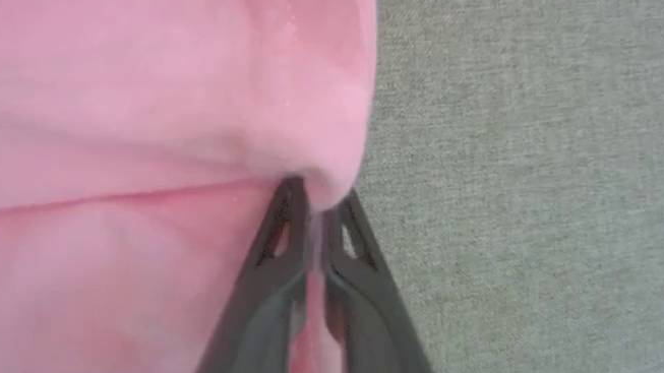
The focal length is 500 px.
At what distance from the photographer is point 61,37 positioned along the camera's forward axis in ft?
0.339

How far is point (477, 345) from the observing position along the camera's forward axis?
5.62 inches

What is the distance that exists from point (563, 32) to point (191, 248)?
11.3 cm

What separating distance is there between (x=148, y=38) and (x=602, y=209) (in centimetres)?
13.1

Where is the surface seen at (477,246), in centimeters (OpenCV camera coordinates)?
(3.8, 1.6, 13.9)

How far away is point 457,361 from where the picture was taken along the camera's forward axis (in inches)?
5.58

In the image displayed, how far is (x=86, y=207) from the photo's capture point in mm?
111

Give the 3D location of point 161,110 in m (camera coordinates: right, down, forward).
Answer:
(-0.037, -0.016, 0.105)

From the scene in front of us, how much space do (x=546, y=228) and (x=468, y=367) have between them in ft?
0.143

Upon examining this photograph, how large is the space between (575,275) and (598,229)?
1.5cm

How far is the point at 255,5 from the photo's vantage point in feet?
0.351

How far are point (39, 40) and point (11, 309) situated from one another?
59 millimetres

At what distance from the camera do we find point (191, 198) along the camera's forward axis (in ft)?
0.377

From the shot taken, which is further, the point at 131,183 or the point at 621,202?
the point at 621,202

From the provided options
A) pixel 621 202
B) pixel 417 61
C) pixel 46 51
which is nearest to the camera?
pixel 46 51

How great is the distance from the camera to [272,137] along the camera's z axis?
10.6 cm

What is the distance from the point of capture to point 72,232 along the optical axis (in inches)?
4.35

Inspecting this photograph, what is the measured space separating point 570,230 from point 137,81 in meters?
0.121

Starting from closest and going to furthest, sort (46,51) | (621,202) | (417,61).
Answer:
(46,51) → (417,61) → (621,202)

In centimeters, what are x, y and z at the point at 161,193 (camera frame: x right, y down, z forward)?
(-3.9, 0.2, 11.4)

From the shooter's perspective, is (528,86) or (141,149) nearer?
(141,149)

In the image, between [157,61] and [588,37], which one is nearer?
[157,61]

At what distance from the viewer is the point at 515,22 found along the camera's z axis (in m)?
0.133
